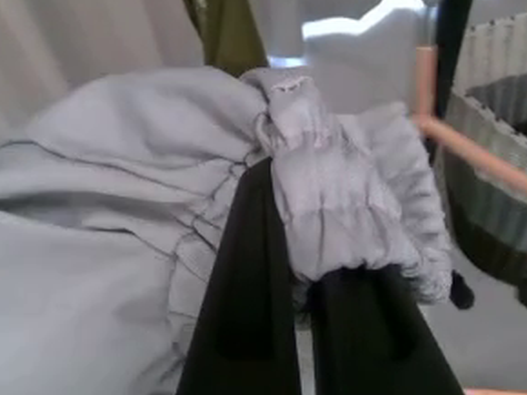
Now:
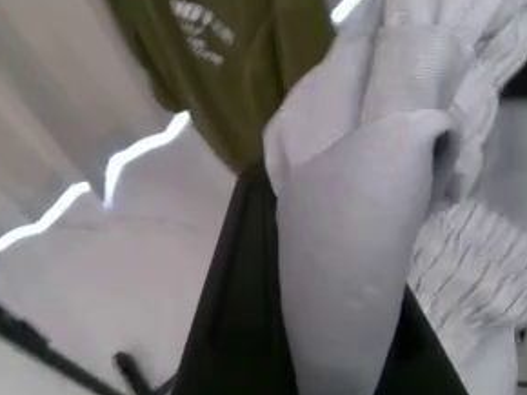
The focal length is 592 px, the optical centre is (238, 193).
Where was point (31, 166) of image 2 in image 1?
[32, 93]
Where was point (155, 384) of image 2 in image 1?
hidden
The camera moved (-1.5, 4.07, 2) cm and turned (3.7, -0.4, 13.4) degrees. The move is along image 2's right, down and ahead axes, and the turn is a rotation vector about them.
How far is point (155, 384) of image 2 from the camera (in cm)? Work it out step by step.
Same point in image 1: hidden, so can't triangulate
Depth by eye ≈ 123.4 cm
